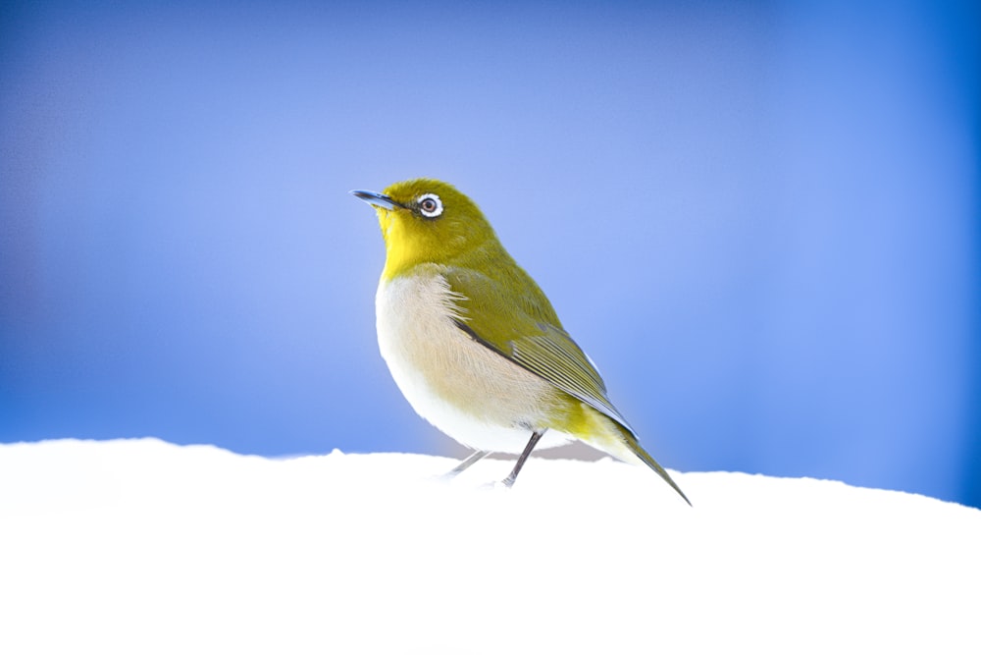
**Question:** If I'm looking through this camera, how far away is the small yellow-green bird at (484, 335)?
**Answer:** 29.8cm

**Question:** How far would I have to move to get from the small yellow-green bird at (484, 335) to the point at (444, 195) in a straight line?
**Answer:** 3.6cm

**Question:** What is the depth value of the point at (519, 532)?
**Answer:** 28.9cm

**Question:** Please compute the straight-line distance between the point at (519, 532) and the point at (464, 218).
**Answer:** 7.6cm

**Question:** Looking at this photo, what's the depth of the point at (444, 195)?
**Answer:** 30.9cm

**Question:** i need the depth for the point at (402, 269)
**Answer:** 30.8cm

**Question:** So how far away from us is the point at (464, 218) in this picture?
**Answer:** 31.1cm

